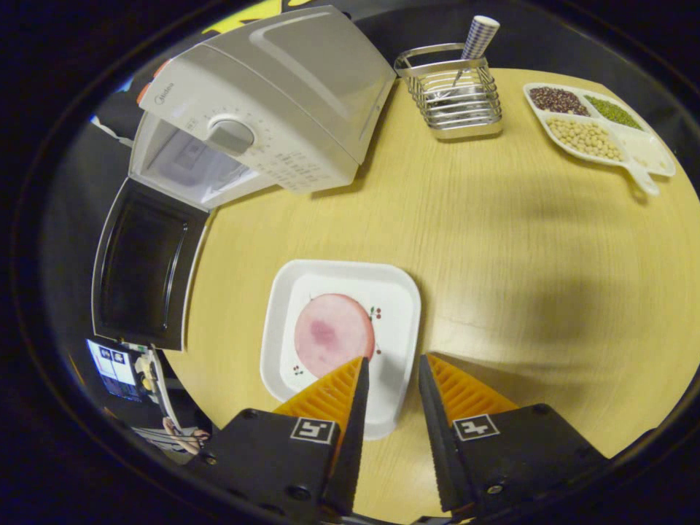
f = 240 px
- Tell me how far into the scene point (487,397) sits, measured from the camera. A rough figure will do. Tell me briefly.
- 8 cm, roughly.
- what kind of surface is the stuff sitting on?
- It's a light wood-grain tabletop.
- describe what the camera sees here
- A two-jaw gripper with orange and black fingers is over a table holding a white tray with a round pink item, an open microwave, a metal wire basket and a divided dish of beans and grains.
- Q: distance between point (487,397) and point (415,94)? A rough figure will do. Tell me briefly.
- approx 26 cm
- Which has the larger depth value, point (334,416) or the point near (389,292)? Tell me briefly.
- Probably the point near (389,292).
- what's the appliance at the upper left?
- It's a white microwave with its door open.
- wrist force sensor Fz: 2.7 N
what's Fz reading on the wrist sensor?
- Fz is reading 2.7 N.
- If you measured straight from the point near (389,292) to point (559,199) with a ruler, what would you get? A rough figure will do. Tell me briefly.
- My estimate is 16 cm.
